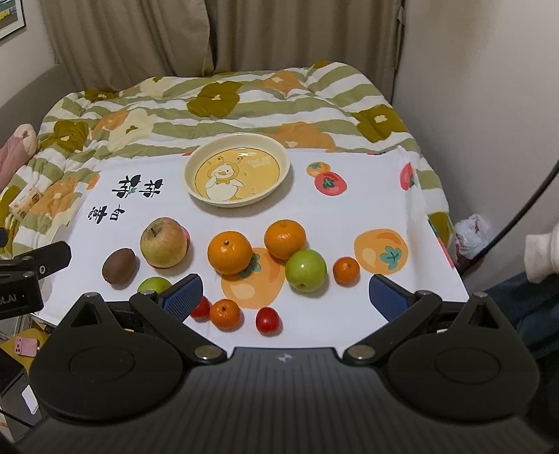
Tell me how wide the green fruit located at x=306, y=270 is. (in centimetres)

5.3 centimetres.

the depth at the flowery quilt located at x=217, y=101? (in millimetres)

1020 millimetres.

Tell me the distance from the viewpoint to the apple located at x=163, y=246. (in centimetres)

32.8 centimetres.

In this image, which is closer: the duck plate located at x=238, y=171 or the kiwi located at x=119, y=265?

The kiwi.

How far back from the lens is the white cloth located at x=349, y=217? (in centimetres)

42.2 centimetres.

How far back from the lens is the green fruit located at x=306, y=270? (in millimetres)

314 millimetres.

